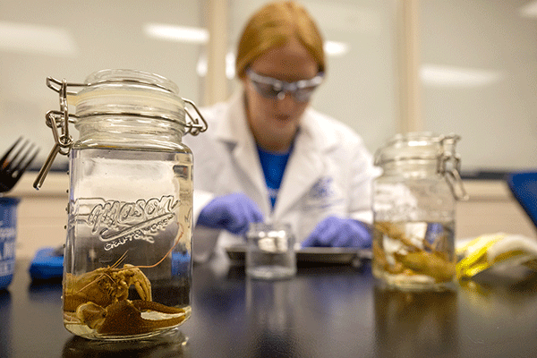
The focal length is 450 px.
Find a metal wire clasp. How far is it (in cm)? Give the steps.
Position in the image: (65, 118)
Opposite edges: (49, 127), (196, 107)
Apparent size = sqrt((196 - 49)^2 + (127 - 107)^2) = 148 px
True size: about 9.9 cm
Depth = focal length * true size / apparent size = 450 * 9.9 / 148 = 30.1 cm
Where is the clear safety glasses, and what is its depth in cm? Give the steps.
Position in the image: (284, 87)
Opposite edges: (251, 82), (314, 89)
Apparent size = sqrt((314 - 251)^2 + (89 - 82)^2) = 63 px
True size: about 12.5 cm
Depth = focal length * true size / apparent size = 450 * 12.5 / 63 = 89.3 cm
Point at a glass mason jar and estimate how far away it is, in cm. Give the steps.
Position in the image: (125, 204)
Opposite edges: (123, 70), (128, 338)
Apparent size = sqrt((128 - 123)^2 + (338 - 70)^2) = 268 px
True size: about 17.0 cm
Depth = focal length * true size / apparent size = 450 * 17.0 / 268 = 28.5 cm
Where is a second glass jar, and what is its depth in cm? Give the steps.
Position in the image: (415, 211)
Opposite edges: (412, 290), (422, 132)
Apparent size = sqrt((422 - 412)^2 + (290 - 132)^2) = 158 px
True size: about 15.9 cm
Depth = focal length * true size / apparent size = 450 * 15.9 / 158 = 45.3 cm
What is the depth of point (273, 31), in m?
0.874
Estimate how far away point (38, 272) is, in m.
0.497
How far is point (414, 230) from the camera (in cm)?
44.8
